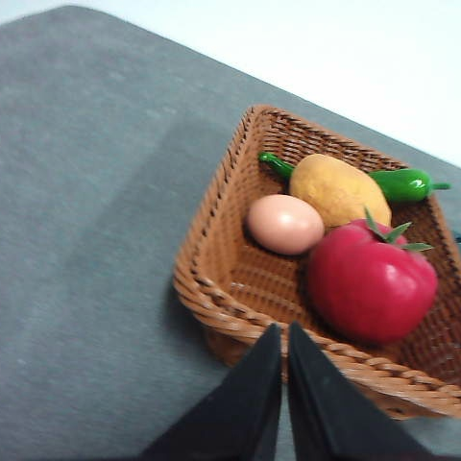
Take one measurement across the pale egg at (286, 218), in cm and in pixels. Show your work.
Physical size ≈ 4.2 cm
Edge pixels: (275, 253), (293, 198)
Apparent size = √((293 − 275)² + (253 − 198)²) = 58 px
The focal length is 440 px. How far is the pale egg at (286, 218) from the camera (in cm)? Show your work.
Depth = focal length × physical size / apparent size = 440 × 4.2 / 58 = 31.9 cm
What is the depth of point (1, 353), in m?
0.206
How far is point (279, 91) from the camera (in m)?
0.692
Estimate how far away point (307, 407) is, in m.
0.086
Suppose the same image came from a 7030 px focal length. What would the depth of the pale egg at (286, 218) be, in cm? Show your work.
Depth = focal length × physical size / apparent size = 7030 × 4.2 / 58 = 509.1 cm
